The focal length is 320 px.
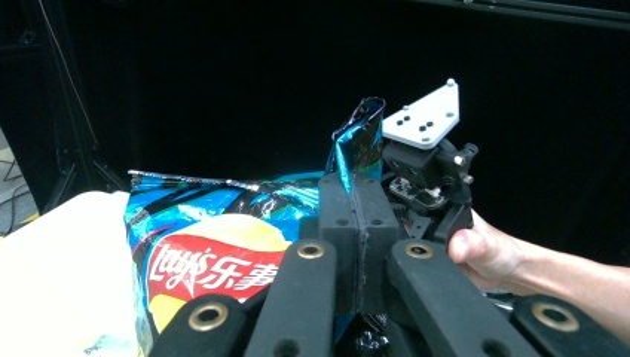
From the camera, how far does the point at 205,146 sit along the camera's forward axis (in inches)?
52.02

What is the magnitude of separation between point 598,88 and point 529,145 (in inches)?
9.00

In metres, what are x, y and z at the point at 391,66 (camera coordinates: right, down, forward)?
(0.244, -0.361, 1.033)

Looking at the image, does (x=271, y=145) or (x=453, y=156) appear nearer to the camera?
(x=453, y=156)

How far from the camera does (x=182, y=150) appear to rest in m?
1.355

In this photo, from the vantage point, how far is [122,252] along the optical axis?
0.409m

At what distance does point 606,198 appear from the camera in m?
1.081

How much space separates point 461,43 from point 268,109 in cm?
67.0

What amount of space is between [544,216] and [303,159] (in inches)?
35.51

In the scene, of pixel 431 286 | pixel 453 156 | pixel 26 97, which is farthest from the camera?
pixel 26 97

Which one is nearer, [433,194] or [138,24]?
[433,194]

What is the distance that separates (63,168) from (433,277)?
156.4cm

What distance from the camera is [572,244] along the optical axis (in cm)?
117.8

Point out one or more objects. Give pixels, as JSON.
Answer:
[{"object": "bag", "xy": [216, 246]}]

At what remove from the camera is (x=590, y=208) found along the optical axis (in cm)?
110.8

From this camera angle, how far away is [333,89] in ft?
3.630

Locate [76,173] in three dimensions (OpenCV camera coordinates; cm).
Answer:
(-94.8, -2.2, 126.9)

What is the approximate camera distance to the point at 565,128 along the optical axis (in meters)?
1.008
